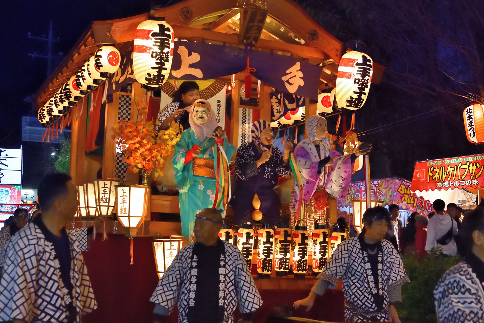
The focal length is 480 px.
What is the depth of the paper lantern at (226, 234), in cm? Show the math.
Edge pixels: (231, 224), (224, 240)
Actual size ~ 26.6 cm
Size in the image = sqrt((231 - 224)**2 + (240 - 224)**2) = 17 px
Depth = focal length * actual size / size in the image = 480 * 26.6 / 17 = 751.1 cm
